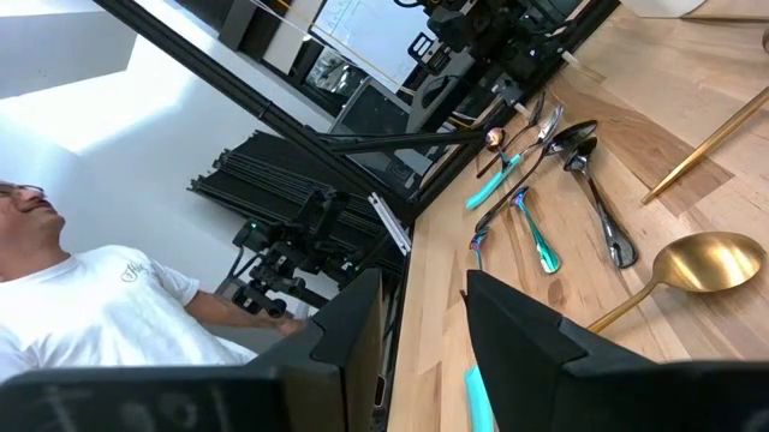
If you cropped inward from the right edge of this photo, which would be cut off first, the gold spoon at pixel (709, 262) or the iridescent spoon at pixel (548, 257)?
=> The gold spoon.
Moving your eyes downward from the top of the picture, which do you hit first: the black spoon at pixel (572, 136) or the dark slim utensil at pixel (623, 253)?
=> The black spoon.
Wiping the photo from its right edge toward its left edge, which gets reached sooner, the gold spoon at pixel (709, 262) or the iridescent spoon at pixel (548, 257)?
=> The gold spoon.
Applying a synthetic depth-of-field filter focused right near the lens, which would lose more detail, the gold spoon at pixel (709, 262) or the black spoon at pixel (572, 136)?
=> The black spoon.
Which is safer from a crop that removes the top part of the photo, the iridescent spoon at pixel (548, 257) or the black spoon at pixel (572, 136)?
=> The iridescent spoon.
